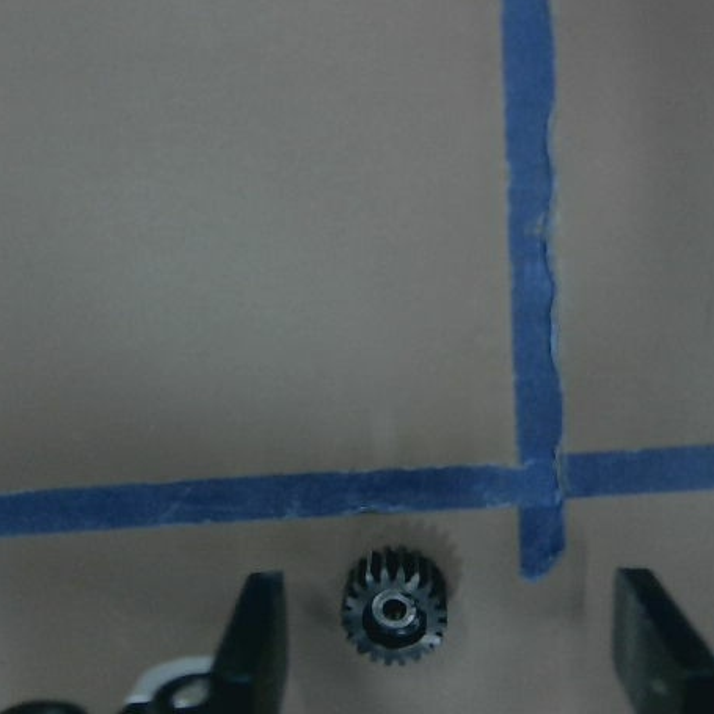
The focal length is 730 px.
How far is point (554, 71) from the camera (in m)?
0.140
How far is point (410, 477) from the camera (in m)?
0.154
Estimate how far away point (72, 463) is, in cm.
15.5
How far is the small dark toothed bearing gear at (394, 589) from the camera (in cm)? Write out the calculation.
True size ~ 2.3 cm
Endpoints: (394, 548), (394, 661)
Size in the image = 661 - 548 = 113 px
Depth = focal length * true size / size in the image = 730 * 2.3 / 113 = 14.9 cm
